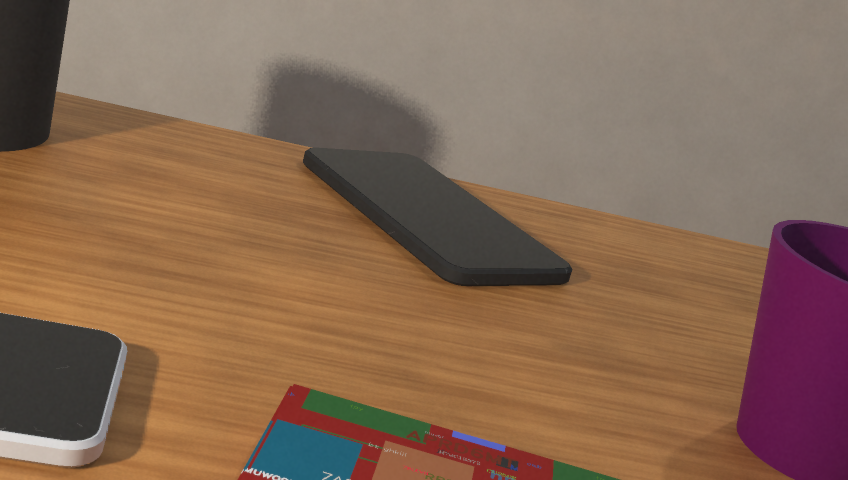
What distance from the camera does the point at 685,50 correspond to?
3.113 feet

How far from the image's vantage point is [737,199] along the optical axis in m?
1.00

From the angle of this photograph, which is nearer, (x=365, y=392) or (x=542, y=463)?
(x=542, y=463)

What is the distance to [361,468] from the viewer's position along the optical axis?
32.8cm

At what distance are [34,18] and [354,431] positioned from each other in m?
0.27

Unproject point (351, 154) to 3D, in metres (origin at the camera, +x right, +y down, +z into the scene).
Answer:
(-0.038, -0.044, 0.625)

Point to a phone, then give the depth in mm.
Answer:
(437, 219), 562 mm

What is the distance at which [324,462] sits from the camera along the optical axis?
32.6 centimetres

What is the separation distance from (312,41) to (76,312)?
0.55 m

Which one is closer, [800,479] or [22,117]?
[800,479]

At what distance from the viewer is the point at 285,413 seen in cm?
34.5

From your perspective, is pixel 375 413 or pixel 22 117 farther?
pixel 22 117

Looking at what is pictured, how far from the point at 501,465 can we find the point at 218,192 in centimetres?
24.5

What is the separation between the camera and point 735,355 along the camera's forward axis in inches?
20.44

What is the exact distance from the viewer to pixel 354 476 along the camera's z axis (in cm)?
32.3

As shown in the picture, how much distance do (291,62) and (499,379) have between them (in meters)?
0.54

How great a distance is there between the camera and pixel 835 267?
460 mm

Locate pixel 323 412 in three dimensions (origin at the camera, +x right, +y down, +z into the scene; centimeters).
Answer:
(-2.9, 5.0, 35.1)
